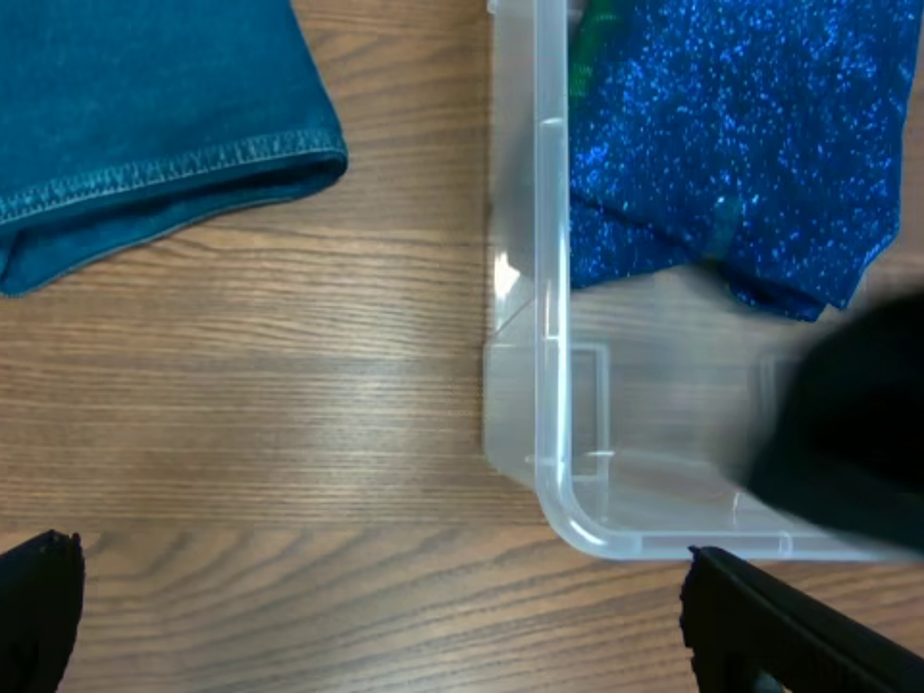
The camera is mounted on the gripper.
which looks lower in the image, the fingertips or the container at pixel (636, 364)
the fingertips
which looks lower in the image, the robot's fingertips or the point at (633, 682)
the point at (633, 682)
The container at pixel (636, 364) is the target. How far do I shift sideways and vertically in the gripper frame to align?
right by 14.8 centimetres / down by 9.5 centimetres
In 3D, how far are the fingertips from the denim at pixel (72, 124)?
27.4 centimetres
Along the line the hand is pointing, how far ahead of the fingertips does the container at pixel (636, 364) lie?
25.0 centimetres
